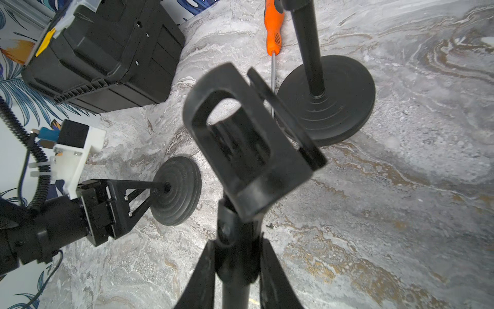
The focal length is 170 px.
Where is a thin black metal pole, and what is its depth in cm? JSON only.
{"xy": [304, 14], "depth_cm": 12.3}
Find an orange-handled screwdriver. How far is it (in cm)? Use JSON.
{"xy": [273, 11], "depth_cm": 28.1}
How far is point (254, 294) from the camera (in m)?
0.197
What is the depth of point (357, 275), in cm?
16.1
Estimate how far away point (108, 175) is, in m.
0.440
